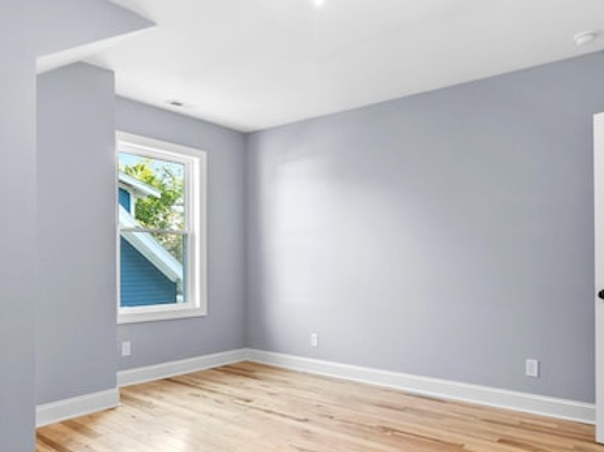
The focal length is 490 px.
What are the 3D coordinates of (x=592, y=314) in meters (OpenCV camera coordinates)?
(2.03, 0.62, 3.37)

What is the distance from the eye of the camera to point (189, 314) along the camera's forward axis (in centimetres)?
499

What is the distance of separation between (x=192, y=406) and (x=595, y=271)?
9.98 feet

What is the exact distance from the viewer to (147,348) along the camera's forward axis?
4.58 metres

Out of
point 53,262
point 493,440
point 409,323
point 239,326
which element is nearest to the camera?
point 493,440

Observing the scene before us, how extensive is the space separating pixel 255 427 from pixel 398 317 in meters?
1.67

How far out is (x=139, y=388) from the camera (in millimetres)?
4322

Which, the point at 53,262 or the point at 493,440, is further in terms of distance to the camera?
the point at 53,262

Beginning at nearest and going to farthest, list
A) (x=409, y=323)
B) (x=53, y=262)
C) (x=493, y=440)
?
(x=493, y=440) → (x=53, y=262) → (x=409, y=323)

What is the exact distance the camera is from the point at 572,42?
131 inches

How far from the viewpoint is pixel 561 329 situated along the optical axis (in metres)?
3.49

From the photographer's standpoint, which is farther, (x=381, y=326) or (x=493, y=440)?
(x=381, y=326)

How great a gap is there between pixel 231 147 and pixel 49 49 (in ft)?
9.84

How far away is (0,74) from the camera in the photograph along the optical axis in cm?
243

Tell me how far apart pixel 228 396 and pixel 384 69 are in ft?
9.60

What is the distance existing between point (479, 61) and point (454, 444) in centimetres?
268

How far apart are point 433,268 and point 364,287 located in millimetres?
737

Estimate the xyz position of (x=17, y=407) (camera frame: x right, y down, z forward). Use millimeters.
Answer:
(-1389, 893, 2407)

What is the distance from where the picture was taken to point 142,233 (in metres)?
4.82

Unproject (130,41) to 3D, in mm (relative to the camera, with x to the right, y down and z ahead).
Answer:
(-1143, -1229, 3370)

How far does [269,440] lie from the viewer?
310cm

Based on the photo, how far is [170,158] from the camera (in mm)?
4992

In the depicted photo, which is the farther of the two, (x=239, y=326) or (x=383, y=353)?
(x=239, y=326)
